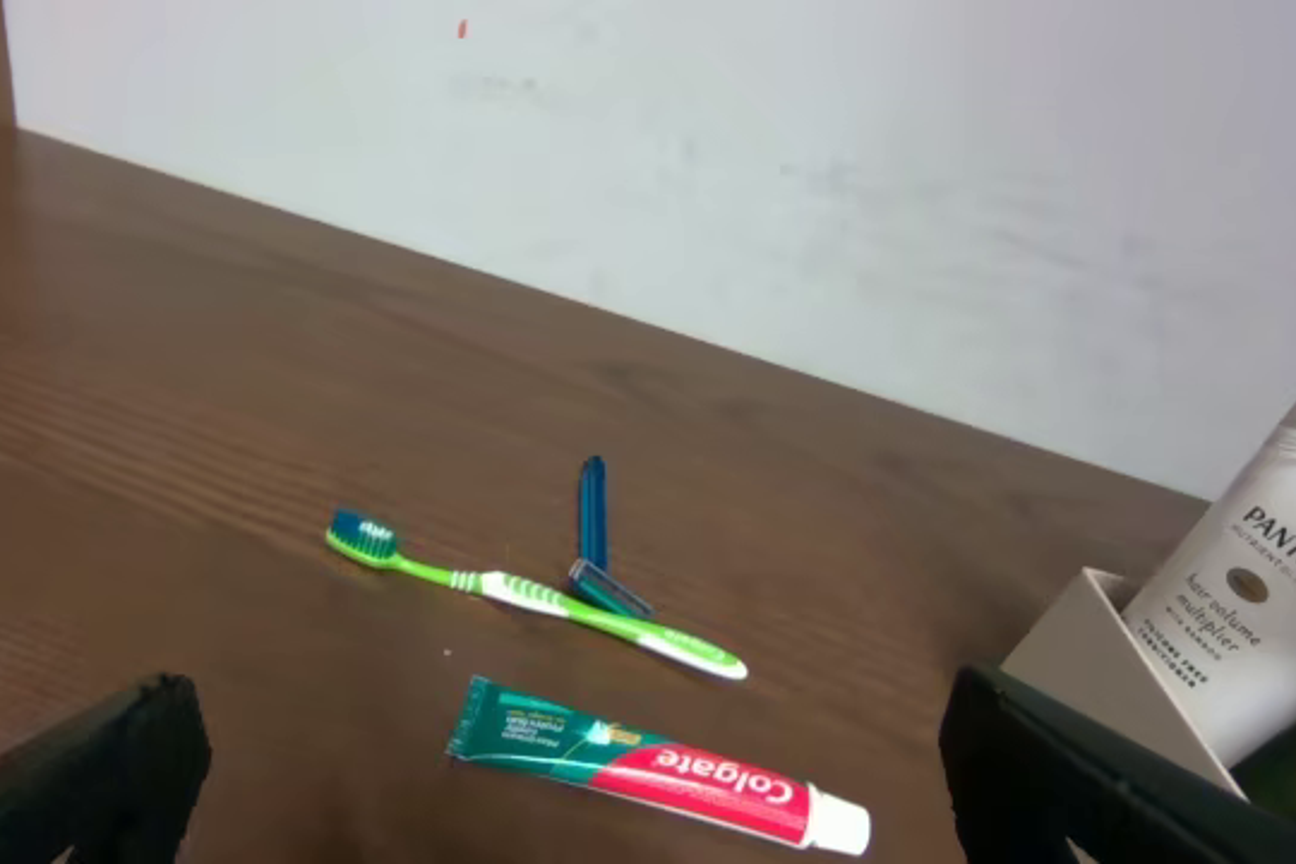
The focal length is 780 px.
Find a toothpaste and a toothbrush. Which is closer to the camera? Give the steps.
Toothpaste: pixel (526, 735), depth ≈ 26.7 cm
Toothbrush: pixel (361, 538), depth ≈ 32.8 cm
Compare the depths: 26.7 < 32.8
Closer to the camera: toothpaste
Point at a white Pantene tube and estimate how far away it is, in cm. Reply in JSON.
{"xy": [1225, 610], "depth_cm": 24.4}
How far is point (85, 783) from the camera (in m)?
0.07
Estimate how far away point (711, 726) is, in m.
0.30
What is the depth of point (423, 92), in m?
0.56
